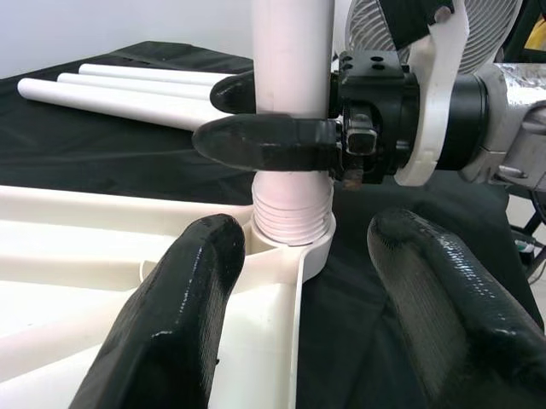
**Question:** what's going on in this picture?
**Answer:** a robot gripper is holding a white tube upright at the rounded corner of a white tray-like frame on a black cloth, with more white tubes lying behind it and two dark fingertips in the foreground.

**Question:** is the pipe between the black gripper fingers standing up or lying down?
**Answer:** it's standing upright.

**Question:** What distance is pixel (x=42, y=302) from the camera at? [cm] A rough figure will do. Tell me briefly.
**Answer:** Approximately 20 centimetres.

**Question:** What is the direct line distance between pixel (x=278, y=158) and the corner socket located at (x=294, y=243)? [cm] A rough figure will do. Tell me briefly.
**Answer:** Approximately 7 centimetres.

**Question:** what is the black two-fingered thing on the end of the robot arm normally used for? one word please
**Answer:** gripping

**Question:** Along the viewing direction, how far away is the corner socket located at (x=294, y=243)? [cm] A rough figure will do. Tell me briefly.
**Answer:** Roughly 21 centimetres.

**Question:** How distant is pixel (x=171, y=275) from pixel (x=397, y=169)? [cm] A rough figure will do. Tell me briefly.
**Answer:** 14 centimetres

